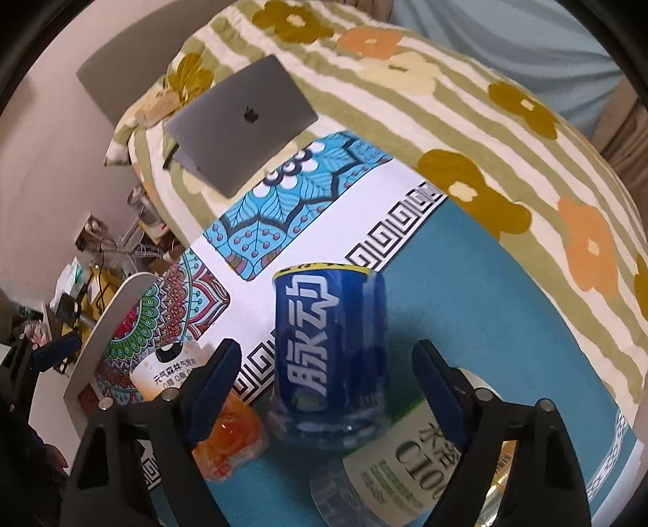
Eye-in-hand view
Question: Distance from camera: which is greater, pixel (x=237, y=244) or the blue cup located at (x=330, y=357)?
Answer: Pixel (x=237, y=244), it's more distant.

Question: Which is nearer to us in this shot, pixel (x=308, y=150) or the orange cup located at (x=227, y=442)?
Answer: The orange cup located at (x=227, y=442) is in front.

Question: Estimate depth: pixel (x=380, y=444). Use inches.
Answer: About 3.9 inches.

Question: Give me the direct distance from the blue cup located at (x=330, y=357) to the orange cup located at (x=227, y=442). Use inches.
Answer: Just about 2.9 inches.

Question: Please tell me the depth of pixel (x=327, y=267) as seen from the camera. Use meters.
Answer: Its depth is about 0.111 meters.

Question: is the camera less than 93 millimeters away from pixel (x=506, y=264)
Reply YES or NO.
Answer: NO

